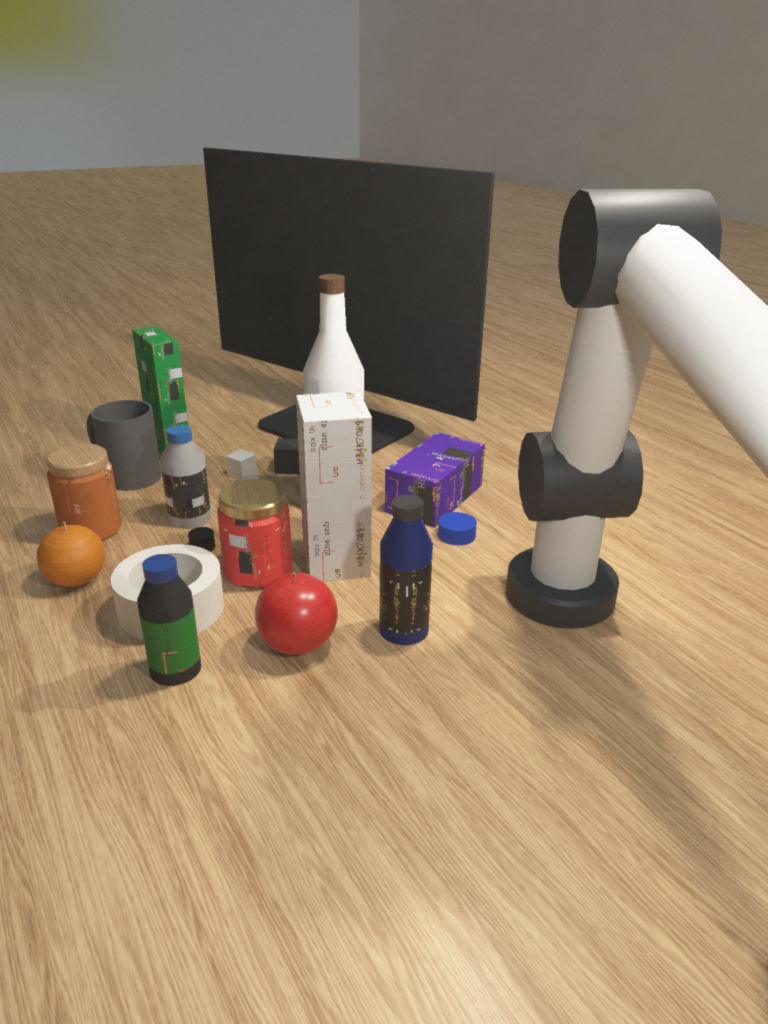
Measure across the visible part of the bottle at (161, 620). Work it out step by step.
Real size ~ 4.7 cm
Edge pixels: (141, 624), (194, 615)
Size in the image = sqrt((194 - 141)**2 + (624 - 615)**2) = 54 px
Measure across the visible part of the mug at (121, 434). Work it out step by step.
Real size ~ 13.1 cm
Edge pixels: (117, 401), (129, 490)
Size in the image = sqrt((129 - 117)**2 + (490 - 401)**2) = 90 px
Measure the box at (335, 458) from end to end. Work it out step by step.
Real size ~ 21.0 cm
Edge pixels: (333, 393), (341, 578)
Size in the image = sqrt((341 - 333)**2 + (578 - 393)**2) = 185 px
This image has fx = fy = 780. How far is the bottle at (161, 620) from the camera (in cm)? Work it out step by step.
Depth = focal length * real size / size in the image = 780 * 4.7 / 54 = 67.9 cm
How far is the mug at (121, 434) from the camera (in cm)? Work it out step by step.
Depth = focal length * real size / size in the image = 780 * 13.1 / 90 = 113.5 cm
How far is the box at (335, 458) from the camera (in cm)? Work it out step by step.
Depth = focal length * real size / size in the image = 780 * 21.0 / 185 = 88.5 cm
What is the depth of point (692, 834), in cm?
60.1
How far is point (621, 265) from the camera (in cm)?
60.0
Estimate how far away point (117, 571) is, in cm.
82.3
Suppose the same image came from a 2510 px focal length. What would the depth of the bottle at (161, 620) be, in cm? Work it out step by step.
Depth = focal length * real size / size in the image = 2510 * 4.7 / 54 = 218.5 cm
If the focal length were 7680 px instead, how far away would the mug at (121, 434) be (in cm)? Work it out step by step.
Depth = focal length * real size / size in the image = 7680 * 13.1 / 90 = 1117.9 cm
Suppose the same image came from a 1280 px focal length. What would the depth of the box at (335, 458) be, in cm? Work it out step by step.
Depth = focal length * real size / size in the image = 1280 * 21.0 / 185 = 145.3 cm
